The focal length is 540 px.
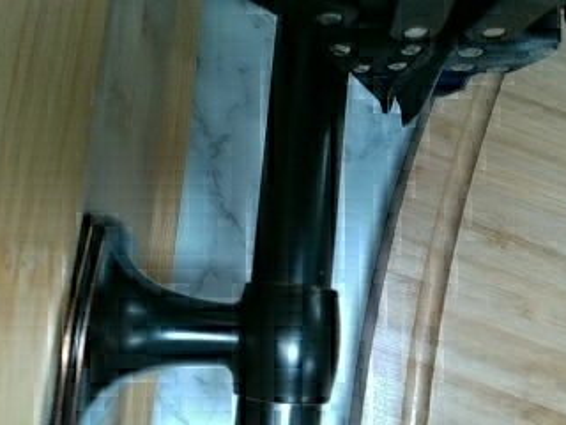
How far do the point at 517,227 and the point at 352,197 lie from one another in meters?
0.064

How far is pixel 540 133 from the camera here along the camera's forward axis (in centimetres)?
21.2

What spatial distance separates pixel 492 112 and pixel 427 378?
0.342 ft

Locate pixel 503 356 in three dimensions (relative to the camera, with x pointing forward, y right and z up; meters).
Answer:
(0.199, 0.080, -0.052)

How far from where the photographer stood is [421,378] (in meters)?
0.199

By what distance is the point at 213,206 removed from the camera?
224 mm

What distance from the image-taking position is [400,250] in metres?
0.204

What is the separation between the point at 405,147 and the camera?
0.231 metres

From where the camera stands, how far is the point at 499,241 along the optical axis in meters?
0.205

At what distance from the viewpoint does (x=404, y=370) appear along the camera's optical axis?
0.656ft

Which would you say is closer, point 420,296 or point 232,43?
point 420,296

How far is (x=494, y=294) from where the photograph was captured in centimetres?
20.2

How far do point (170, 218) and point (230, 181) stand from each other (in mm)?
29

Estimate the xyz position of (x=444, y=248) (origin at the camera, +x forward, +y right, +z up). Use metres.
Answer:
(0.204, 0.061, -0.014)

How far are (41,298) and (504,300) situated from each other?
164 millimetres

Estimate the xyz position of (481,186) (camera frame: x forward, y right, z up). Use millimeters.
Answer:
(208, 76, 10)

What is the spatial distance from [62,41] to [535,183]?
176 mm

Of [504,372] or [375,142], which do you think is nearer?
[504,372]

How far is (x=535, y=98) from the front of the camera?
0.215m

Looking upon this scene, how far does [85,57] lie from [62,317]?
0.157ft
